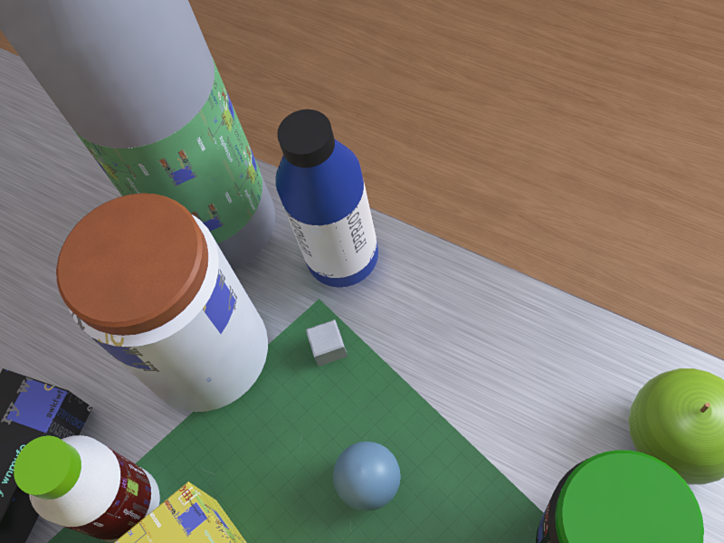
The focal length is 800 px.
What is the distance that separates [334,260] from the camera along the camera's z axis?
1.682 ft

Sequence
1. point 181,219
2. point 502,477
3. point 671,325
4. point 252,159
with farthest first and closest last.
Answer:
point 671,325 > point 252,159 > point 502,477 > point 181,219

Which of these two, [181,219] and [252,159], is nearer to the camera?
[181,219]

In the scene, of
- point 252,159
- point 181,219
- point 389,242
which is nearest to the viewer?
point 181,219

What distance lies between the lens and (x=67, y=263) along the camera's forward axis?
414 millimetres

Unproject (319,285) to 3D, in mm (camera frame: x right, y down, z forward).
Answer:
(-30, 10, 552)

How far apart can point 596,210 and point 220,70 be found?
2.970ft

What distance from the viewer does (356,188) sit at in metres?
0.464

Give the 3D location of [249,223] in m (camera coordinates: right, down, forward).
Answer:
(-0.076, -0.033, 0.537)

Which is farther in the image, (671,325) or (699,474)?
(671,325)

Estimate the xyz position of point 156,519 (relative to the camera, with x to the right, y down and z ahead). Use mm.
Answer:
(-113, 136, 435)

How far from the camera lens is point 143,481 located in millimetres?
477

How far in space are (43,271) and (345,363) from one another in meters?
0.239

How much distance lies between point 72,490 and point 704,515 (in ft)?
1.148

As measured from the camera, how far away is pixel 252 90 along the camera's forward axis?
180.0 cm

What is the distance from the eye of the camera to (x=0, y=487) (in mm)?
474

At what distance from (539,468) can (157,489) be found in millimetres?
237

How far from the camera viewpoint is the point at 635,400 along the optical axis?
1.487 feet

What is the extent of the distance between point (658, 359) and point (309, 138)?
0.848 ft

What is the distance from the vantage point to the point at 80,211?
60.5cm

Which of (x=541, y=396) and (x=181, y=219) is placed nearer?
(x=181, y=219)

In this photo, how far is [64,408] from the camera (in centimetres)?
49.9

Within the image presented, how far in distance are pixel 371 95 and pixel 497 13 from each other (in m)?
0.357
